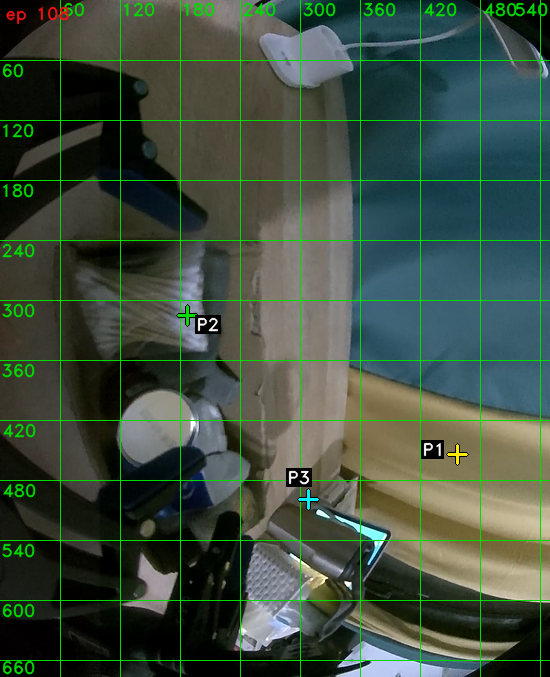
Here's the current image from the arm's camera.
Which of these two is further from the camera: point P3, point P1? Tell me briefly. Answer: Point P3, I'd say.
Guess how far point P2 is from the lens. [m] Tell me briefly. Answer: It's roughly 0.131 metres from the lens.
